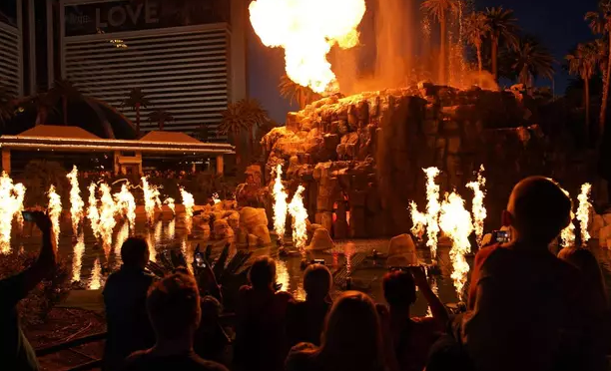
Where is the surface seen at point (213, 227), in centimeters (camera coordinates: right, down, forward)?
(-421, 193, 2412)

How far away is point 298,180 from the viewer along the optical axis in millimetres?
28253

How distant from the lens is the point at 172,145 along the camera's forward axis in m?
51.5

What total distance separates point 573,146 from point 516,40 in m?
17.0

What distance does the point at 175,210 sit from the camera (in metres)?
37.6

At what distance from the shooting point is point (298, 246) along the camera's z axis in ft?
68.2

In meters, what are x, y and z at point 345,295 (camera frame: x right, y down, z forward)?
(0.18, 0.50, 2.40)

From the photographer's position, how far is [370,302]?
2.39 m

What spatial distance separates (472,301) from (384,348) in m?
0.53

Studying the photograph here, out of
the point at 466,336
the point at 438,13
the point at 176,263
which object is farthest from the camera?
the point at 438,13

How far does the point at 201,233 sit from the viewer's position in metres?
25.4

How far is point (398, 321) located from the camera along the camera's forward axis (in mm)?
3327

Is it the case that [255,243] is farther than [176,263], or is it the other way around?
[255,243]

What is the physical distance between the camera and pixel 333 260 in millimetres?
17664

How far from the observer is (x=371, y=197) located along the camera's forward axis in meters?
25.5

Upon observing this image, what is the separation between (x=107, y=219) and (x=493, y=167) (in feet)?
65.5

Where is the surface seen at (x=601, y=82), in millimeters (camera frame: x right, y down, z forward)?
(26624, -9292, 47247)

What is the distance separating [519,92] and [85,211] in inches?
1122

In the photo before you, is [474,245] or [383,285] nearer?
[383,285]

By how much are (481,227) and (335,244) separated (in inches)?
311

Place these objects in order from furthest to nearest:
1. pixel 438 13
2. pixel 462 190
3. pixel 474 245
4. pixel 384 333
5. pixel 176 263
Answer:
pixel 438 13 → pixel 462 190 → pixel 474 245 → pixel 176 263 → pixel 384 333

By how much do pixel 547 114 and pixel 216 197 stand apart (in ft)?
76.4

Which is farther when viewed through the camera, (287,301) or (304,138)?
(304,138)
